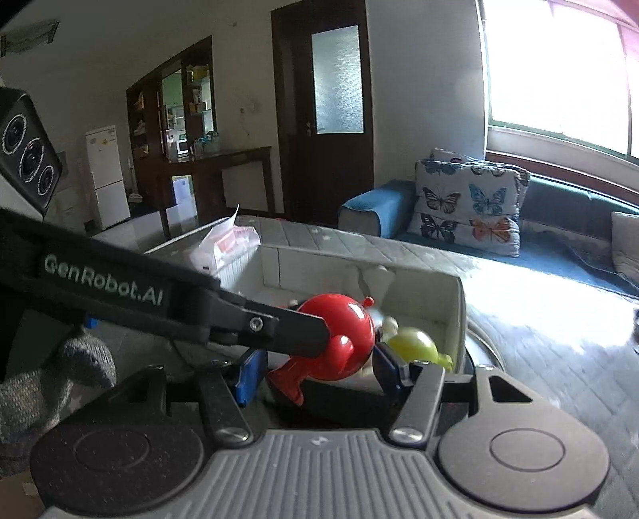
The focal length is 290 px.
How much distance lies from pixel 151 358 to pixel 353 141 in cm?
227.2

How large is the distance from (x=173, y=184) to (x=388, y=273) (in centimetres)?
442.4

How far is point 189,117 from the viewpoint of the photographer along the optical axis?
2.901m

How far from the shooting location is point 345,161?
2312 millimetres

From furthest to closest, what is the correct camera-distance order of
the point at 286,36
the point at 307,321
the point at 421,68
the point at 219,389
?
the point at 286,36, the point at 421,68, the point at 307,321, the point at 219,389

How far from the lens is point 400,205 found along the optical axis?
4.855ft

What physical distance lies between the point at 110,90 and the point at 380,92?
408.7 centimetres

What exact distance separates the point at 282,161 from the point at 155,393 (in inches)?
101.81

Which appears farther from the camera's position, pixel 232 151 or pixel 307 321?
pixel 232 151

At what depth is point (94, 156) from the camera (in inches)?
114.83

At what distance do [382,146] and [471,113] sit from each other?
66.7 cm

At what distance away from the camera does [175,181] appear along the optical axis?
3917 millimetres

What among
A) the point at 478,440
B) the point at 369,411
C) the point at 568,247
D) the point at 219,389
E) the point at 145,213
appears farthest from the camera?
the point at 145,213

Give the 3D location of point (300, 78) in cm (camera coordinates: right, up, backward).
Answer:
(-16.4, 174.4, -220.7)

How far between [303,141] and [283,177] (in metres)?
0.382

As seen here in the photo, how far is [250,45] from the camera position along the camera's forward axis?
79.97 inches

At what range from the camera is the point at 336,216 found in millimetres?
2543

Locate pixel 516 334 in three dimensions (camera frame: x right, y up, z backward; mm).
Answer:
(254, -75, -316)

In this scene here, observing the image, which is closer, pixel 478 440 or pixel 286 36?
pixel 478 440

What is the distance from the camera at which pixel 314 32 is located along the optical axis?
194.2 centimetres

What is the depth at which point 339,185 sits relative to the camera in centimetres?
242.6

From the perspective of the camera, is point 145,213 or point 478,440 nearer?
point 478,440

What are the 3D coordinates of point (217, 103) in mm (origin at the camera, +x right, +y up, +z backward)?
(-1018, 1730, -2492)
